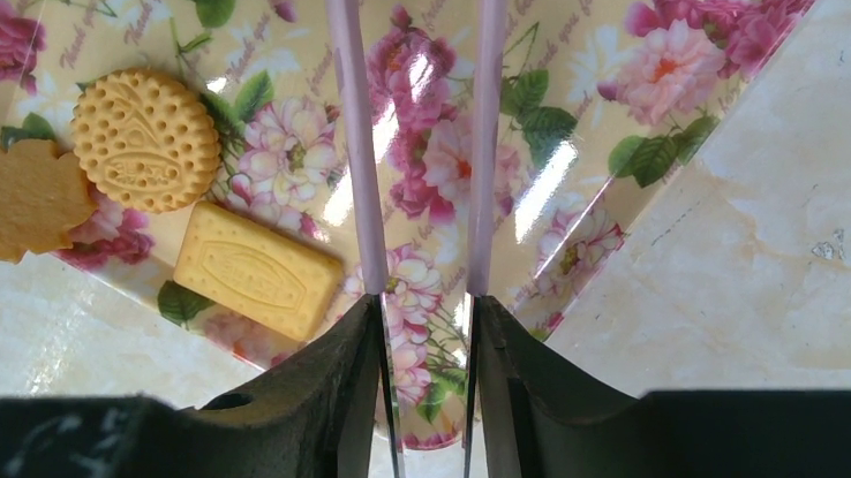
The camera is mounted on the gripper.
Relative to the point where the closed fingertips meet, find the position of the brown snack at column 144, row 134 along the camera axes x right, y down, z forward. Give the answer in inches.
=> (-3.7, -2.1, 0.5)
